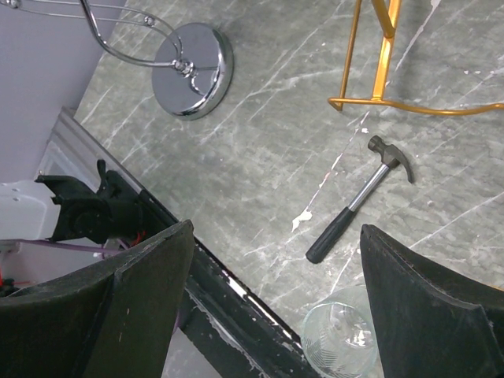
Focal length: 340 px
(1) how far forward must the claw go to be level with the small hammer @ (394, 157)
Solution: About 18.5 cm, forward only.
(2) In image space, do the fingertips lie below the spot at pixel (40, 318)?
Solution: No.
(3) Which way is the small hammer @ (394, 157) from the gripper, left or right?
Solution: Right for the small hammer @ (394, 157).
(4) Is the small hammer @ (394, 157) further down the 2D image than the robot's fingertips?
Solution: No.
